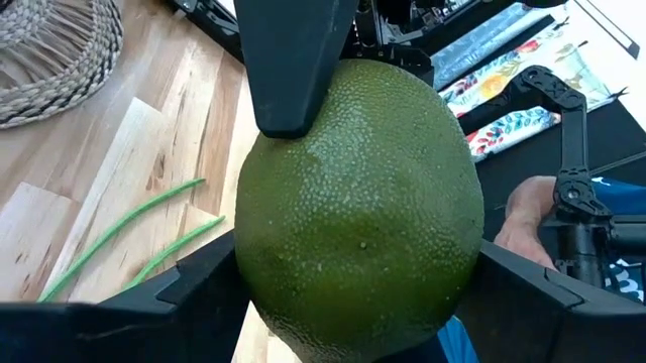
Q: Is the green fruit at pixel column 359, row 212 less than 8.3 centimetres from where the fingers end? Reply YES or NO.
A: YES.
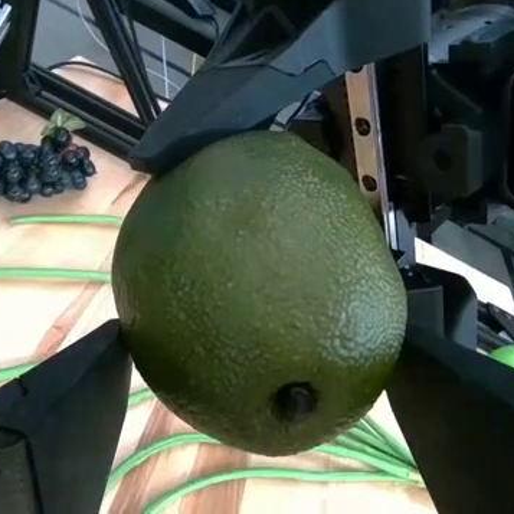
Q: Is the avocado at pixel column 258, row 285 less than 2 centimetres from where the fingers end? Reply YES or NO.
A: NO.
